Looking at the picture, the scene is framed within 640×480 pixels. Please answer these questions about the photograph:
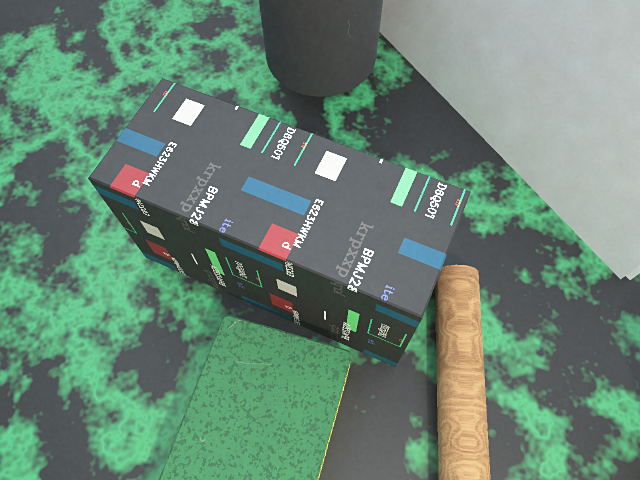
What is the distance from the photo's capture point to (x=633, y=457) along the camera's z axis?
0.28m

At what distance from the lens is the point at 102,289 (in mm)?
324

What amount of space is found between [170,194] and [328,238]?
0.07 meters

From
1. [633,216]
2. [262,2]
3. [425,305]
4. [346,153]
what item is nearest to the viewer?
[425,305]

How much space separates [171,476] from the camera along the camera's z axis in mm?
246

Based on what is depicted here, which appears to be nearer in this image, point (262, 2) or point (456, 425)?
point (456, 425)

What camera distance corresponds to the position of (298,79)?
375 mm

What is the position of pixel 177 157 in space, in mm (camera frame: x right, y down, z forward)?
(-67, -39, 254)

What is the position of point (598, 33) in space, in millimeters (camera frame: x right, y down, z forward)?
(129, -95, 252)

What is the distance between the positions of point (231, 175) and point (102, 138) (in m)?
0.17

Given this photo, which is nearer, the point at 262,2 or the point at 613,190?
the point at 613,190

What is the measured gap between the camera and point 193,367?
0.30 metres

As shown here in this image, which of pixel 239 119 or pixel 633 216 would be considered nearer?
pixel 239 119

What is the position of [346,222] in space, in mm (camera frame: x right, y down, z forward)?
(12, -8, 239)

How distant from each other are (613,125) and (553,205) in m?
0.08

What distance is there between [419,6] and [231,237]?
0.22 metres

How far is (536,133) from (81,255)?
0.932 ft

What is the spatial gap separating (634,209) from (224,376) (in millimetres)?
230

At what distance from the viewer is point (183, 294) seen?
12.70 inches

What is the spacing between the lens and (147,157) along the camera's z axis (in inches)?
10.01

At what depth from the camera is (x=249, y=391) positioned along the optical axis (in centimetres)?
26.2

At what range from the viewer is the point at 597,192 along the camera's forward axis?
0.30 m

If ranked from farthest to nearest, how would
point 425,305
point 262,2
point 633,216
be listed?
point 262,2
point 633,216
point 425,305
